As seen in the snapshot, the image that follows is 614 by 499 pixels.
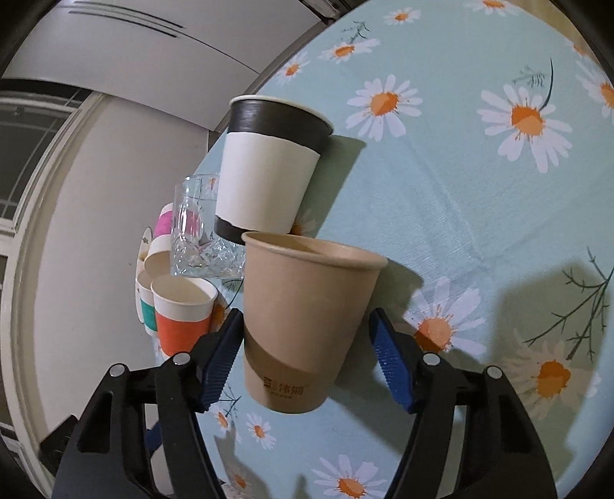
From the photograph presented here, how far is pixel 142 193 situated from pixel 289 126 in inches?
40.61

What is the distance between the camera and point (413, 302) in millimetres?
111

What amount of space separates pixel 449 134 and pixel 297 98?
0.510ft

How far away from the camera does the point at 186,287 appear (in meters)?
0.237

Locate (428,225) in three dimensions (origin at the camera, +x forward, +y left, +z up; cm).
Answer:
(11.0, -6.5, 1.6)

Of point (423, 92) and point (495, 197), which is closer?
point (495, 197)

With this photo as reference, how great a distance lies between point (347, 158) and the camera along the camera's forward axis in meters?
0.150

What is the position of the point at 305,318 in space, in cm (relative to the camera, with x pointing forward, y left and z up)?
(9.0, -0.1, -2.5)

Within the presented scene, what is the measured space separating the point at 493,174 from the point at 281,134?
0.117 meters

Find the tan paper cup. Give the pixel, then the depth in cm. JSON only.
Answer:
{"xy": [303, 319], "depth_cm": 9.0}

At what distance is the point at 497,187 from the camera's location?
0.085m

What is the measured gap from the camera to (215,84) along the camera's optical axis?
1.032 meters

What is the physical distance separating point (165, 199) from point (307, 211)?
1.017 m

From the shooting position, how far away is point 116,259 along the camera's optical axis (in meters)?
0.657

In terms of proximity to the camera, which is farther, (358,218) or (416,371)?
(358,218)

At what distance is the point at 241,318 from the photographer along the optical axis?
11.3cm

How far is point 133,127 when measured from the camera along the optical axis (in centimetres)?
89.2

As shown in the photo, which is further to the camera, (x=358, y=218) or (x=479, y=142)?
(x=358, y=218)
